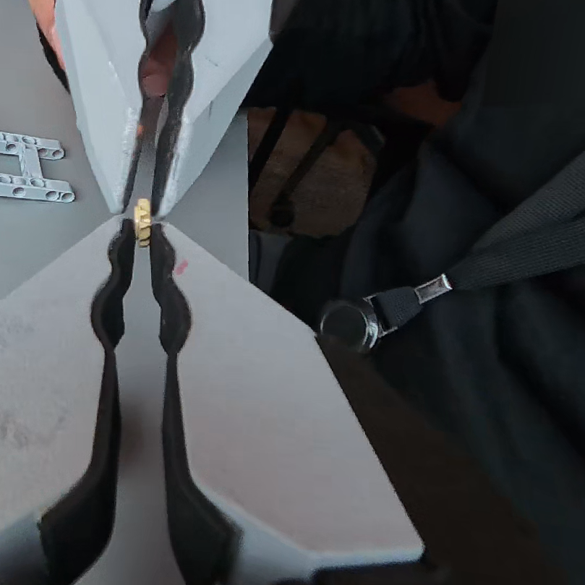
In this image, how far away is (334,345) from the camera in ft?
0.322

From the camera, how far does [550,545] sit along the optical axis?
0.249 metres

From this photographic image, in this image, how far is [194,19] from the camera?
164 millimetres

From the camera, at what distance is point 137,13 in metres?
0.151

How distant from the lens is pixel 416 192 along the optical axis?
12.80 inches
